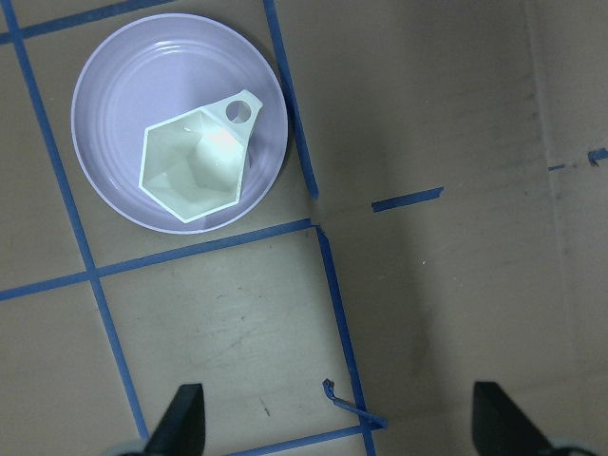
Fingertips to the plate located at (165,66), what's the distance (cm)?
36.3 centimetres
